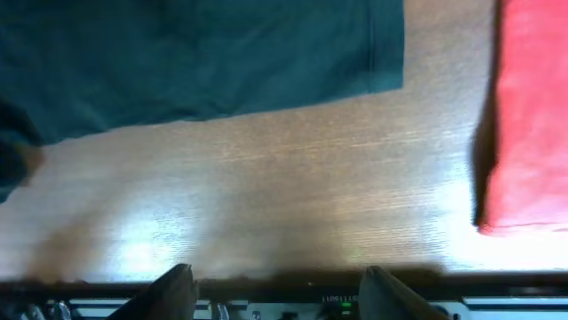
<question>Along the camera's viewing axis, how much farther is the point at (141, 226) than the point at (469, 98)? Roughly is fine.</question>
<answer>Roughly 0.11m</answer>
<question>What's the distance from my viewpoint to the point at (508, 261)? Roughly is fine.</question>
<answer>Roughly 0.27m</answer>
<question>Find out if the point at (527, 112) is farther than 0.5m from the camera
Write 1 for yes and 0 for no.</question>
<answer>0</answer>
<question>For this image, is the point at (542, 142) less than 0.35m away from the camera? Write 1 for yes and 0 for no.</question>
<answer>1</answer>
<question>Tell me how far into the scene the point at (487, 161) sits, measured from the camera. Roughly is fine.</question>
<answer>Roughly 0.25m</answer>
